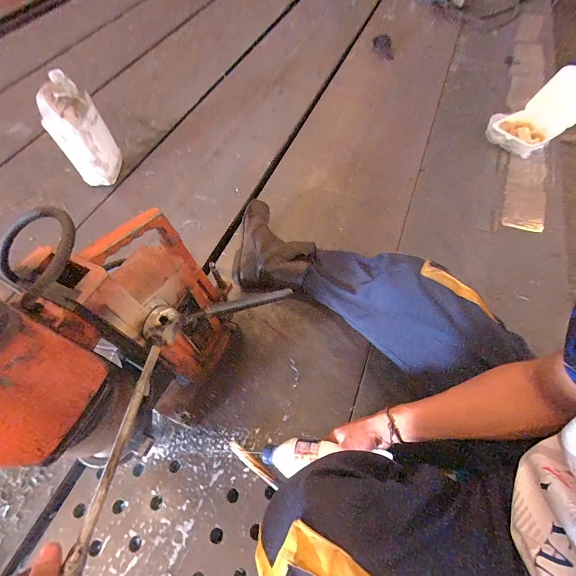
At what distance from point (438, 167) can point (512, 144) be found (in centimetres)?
27.6

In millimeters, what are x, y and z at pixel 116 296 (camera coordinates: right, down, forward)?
(-208, 11, 372)

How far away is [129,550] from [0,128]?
162.1 centimetres

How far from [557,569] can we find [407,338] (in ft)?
1.161

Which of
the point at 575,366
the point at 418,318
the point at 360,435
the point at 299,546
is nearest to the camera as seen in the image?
the point at 299,546

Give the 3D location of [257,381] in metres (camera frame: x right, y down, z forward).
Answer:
(-0.074, 0.224, 0.733)

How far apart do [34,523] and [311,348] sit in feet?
2.176

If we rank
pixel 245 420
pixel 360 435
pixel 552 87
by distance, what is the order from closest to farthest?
pixel 360 435 < pixel 245 420 < pixel 552 87

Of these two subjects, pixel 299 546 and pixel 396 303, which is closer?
pixel 299 546

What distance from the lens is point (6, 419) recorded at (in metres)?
0.283

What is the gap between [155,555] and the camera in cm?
57.6

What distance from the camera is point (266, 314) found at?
82.6cm

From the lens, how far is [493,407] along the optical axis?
42.5 centimetres

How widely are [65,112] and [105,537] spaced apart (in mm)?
1077

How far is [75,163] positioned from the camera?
101.2 centimetres

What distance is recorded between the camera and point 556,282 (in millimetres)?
923

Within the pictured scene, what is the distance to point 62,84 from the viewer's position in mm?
897

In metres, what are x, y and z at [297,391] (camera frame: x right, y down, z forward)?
(0.023, 0.244, 0.722)

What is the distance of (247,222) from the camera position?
85.1cm

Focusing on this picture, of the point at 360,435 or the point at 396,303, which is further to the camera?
the point at 396,303

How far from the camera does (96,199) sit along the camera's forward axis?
1096mm

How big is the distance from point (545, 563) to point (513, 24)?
2215 millimetres
